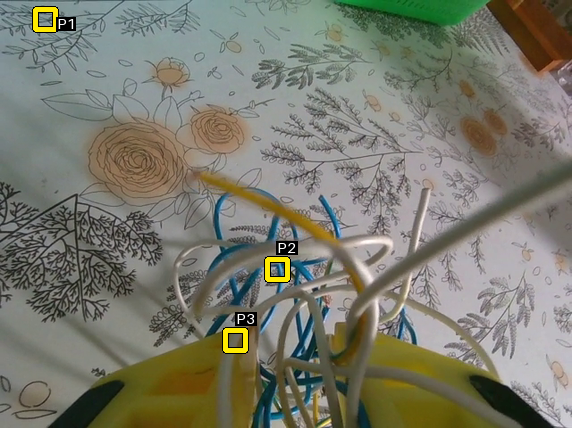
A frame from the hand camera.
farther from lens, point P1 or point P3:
point P1
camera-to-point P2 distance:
15.3 cm
